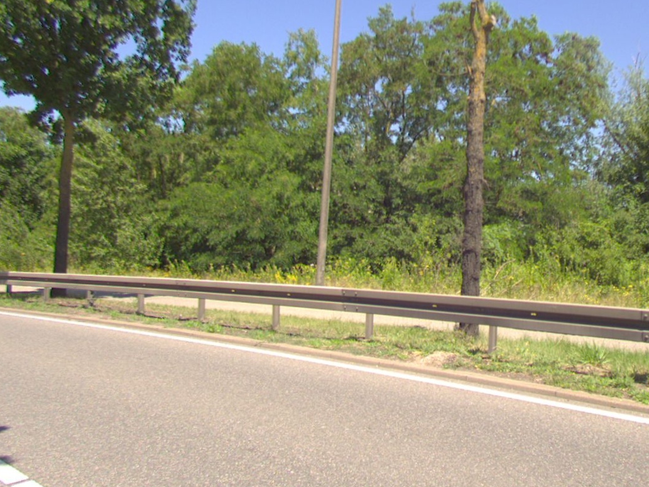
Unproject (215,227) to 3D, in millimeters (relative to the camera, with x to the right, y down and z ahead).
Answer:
(-4063, -606, 24966)

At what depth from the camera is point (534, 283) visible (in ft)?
49.1

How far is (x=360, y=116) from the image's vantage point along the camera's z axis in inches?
1058

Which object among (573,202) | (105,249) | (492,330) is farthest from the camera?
(105,249)

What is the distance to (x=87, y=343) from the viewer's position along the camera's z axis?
32.0ft

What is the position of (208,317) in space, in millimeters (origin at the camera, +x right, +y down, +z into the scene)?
(-2089, 1323, 12045)

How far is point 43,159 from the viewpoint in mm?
51180

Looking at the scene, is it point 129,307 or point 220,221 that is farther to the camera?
point 220,221

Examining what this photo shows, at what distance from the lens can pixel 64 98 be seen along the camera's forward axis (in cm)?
1596

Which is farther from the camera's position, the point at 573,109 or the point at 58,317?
the point at 573,109

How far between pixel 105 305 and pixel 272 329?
6.98 metres

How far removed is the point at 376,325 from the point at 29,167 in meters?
46.6

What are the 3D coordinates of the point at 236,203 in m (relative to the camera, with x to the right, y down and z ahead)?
(-3.36, -1.52, 25.39)

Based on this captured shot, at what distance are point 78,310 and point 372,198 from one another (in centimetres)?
1384

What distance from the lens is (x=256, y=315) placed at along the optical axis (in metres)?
12.5

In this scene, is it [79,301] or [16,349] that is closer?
[16,349]

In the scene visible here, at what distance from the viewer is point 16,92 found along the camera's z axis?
16.9 metres

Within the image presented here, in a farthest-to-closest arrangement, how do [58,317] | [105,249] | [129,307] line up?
[105,249] → [129,307] → [58,317]

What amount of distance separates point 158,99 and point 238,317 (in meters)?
7.52

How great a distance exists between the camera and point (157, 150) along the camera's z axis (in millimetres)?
35362

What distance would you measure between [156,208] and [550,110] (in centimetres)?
2022

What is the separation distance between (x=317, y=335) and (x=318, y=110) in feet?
72.8

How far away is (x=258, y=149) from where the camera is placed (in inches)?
1127
